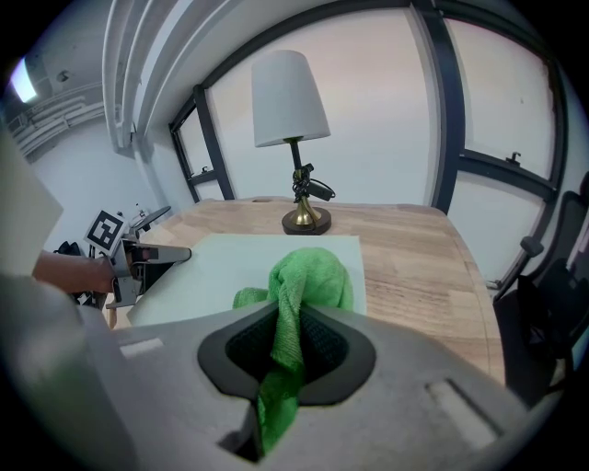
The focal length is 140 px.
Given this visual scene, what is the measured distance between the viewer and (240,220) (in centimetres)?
47.4

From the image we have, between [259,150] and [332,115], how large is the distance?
1.869 feet

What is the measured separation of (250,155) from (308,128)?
38.31 inches

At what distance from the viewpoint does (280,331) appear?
0.284 feet

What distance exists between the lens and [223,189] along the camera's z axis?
1.271 m

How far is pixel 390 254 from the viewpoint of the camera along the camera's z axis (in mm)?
227

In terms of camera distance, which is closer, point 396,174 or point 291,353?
point 291,353

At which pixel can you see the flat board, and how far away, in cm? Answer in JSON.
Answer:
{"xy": [230, 263], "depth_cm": 20.3}

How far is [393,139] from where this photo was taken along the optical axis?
499 mm

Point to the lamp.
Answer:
[290, 97]

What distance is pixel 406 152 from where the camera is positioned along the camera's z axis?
0.497 m

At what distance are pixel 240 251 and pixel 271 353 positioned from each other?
6.66 inches

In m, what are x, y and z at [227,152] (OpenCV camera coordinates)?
(-0.574, -0.730, 1.086)

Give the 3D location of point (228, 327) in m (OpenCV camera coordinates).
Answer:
(-0.033, 0.050, 0.062)

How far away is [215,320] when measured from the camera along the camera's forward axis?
0.214 feet

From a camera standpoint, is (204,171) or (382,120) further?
(204,171)

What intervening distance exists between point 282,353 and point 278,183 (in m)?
1.039

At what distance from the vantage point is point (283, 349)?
79 millimetres

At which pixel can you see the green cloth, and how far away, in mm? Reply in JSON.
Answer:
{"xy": [309, 277], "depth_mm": 104}

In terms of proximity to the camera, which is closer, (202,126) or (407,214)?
(407,214)
